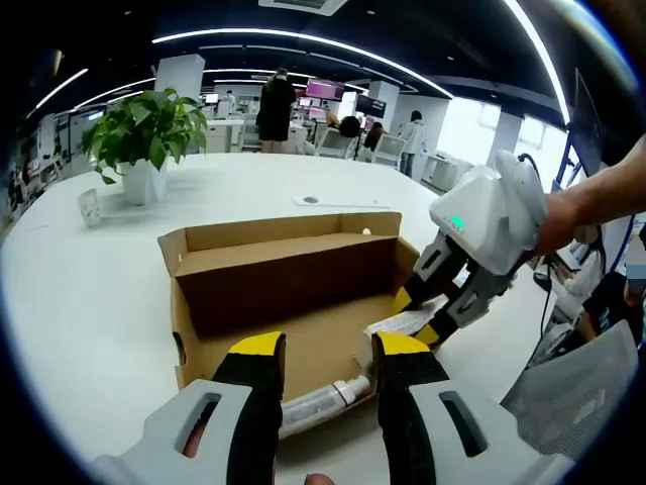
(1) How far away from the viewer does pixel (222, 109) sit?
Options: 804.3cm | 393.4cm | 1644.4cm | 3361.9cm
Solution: 393.4cm
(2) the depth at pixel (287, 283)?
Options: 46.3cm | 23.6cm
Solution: 23.6cm
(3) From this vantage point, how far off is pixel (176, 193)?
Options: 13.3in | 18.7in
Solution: 18.7in
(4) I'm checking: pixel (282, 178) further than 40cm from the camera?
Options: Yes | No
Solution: Yes
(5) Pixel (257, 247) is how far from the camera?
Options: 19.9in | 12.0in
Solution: 12.0in
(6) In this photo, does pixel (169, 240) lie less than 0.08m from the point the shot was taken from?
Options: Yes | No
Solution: No
